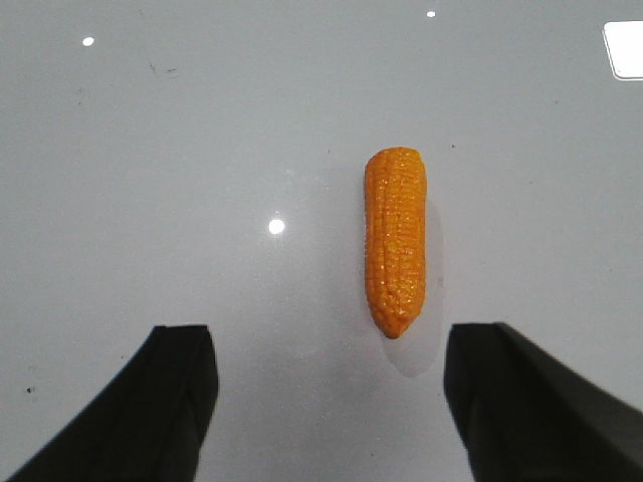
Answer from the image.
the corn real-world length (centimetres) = 13
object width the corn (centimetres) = 4
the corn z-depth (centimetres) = 33
